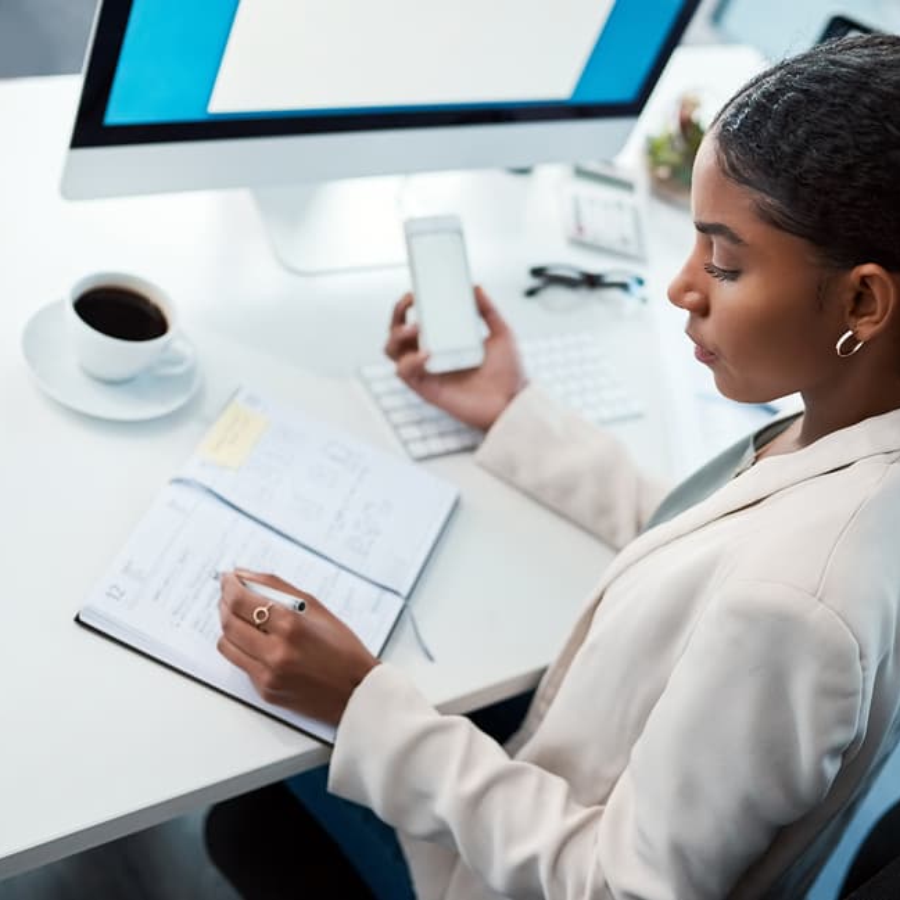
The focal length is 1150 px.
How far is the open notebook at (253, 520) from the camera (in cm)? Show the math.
Edges: (341, 431), (212, 689)
Actual span ≈ 22.3 cm
Span in the image = √((341 - 212)² + (689 - 431)²) = 288 px
Distance from the camera = focal length × actual span / span in the image = 1150 × 22.3 / 288 = 89.0 cm
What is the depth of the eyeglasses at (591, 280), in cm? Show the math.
Edges: (530, 281), (644, 280)
Actual span ≈ 12.4 cm
Span in the image = √((644 - 530)² + (281 - 280)²) = 114 px
Distance from the camera = focal length × actual span / span in the image = 1150 × 12.4 / 114 = 125.1 cm
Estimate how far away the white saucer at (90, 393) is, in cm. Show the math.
Edges: (21, 337), (195, 396)
Actual span ≈ 15.2 cm
Span in the image = √((195 - 21)² + (396 - 337)²) = 184 px
Distance from the camera = focal length × actual span / span in the image = 1150 × 15.2 / 184 = 95.0 cm
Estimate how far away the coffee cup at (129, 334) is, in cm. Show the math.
Edges: (68, 327), (177, 327)
Actual span ≈ 8.9 cm
Span in the image = 177 - 68 = 109 px
Distance from the camera = focal length × actual span / span in the image = 1150 × 8.9 / 109 = 93.9 cm
